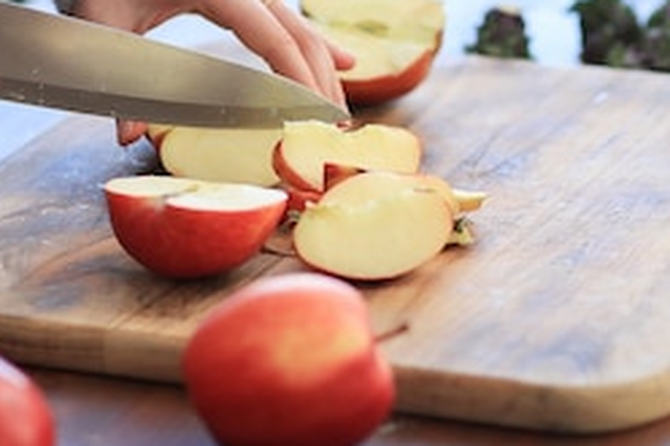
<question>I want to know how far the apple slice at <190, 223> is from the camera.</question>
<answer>1.42 m</answer>
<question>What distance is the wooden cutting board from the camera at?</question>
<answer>1.40 m</answer>
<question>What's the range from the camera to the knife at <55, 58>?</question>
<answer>1.52 m</answer>
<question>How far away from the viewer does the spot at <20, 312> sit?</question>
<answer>1.41 m</answer>
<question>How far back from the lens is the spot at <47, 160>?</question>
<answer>1.59 m</answer>
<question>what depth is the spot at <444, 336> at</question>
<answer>1.38 m</answer>
